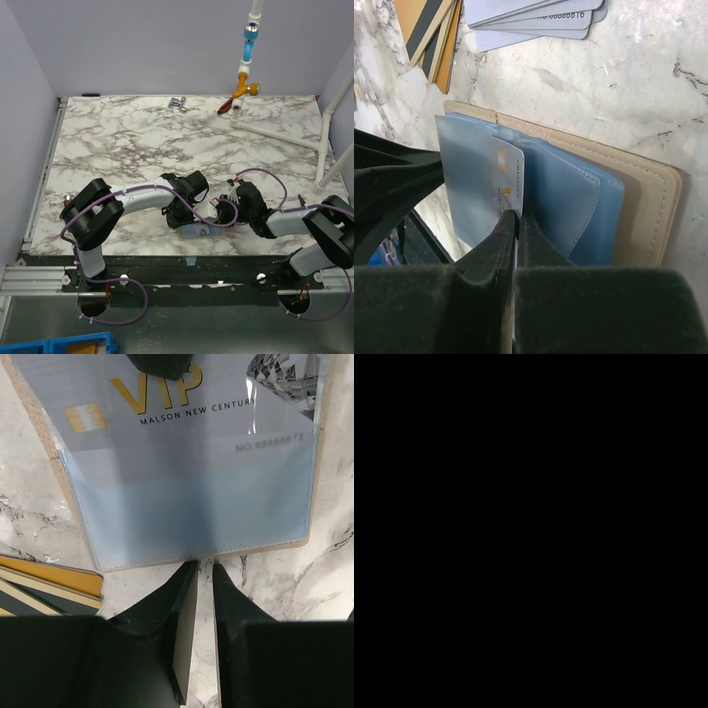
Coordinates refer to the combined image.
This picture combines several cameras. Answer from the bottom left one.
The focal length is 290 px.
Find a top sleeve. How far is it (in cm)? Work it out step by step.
Position in the image: (199, 517)
Opposite edges: (62, 462), (316, 462)
Span in pixels = 316 - 62 = 254 px
Physical span ~ 9.8 cm
Depth = focal length * physical span / span in pixels = 290 * 9.8 / 254 = 11.2 cm
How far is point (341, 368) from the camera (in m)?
0.097
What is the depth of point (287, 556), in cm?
15.2
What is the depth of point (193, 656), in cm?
20.8
